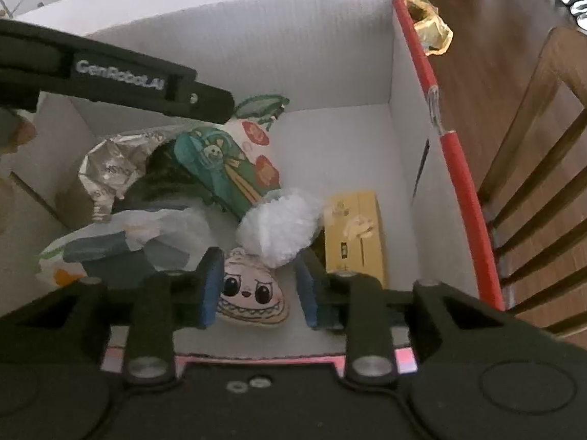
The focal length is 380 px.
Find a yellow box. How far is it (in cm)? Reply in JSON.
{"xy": [353, 231], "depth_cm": 20.3}
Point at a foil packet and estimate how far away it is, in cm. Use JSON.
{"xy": [118, 162], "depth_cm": 25.9}
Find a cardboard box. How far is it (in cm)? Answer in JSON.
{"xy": [270, 45], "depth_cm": 26.6}
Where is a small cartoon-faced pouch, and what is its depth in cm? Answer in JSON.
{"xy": [251, 298], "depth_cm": 20.0}
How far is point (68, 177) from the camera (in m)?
0.300
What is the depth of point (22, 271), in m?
0.229
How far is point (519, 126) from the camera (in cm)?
43.3
